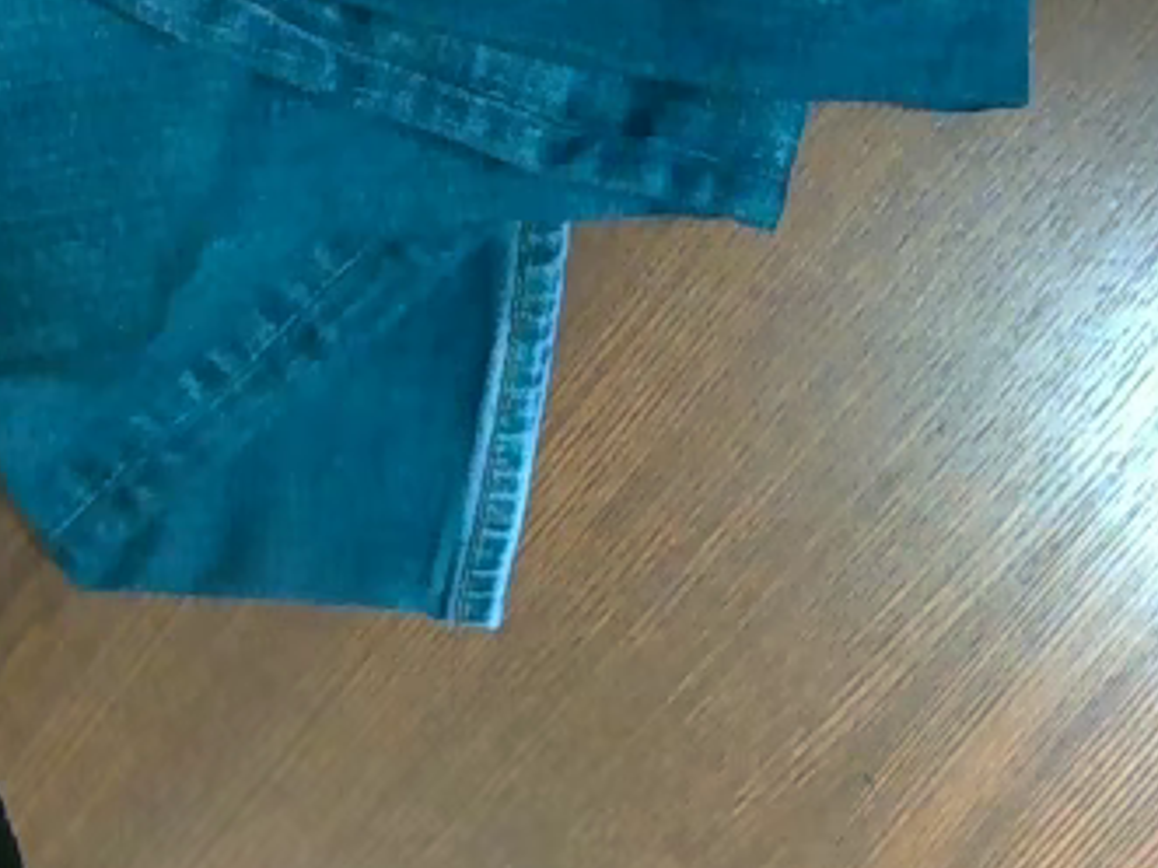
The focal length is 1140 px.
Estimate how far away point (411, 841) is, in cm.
31.3
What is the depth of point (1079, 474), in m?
0.295
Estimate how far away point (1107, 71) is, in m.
0.278
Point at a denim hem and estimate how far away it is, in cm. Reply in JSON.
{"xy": [540, 250], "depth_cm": 27.7}
